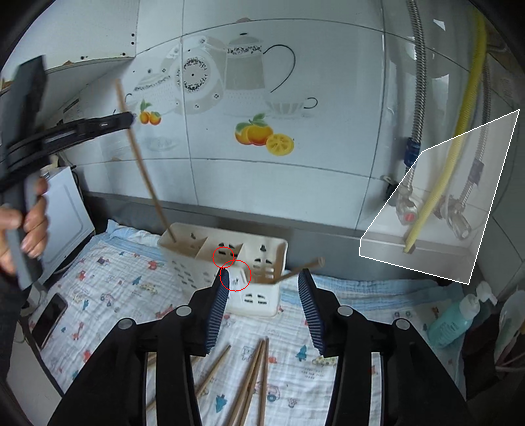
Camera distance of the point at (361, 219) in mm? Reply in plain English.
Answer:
Approximately 346 mm.
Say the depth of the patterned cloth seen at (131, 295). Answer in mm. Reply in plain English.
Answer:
Roughly 355 mm from the viewpoint.
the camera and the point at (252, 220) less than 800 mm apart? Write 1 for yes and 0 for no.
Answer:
1
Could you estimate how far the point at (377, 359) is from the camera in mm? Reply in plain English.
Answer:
Close to 244 mm.
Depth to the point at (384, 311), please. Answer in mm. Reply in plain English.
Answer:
The camera is 323 mm from the point at (384, 311).
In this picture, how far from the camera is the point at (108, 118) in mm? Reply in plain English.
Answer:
The point at (108, 118) sits about 138 mm away.
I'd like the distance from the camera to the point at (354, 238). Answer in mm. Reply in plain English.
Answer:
The point at (354, 238) sits about 343 mm away.
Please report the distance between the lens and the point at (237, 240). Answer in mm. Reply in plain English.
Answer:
Close to 315 mm.
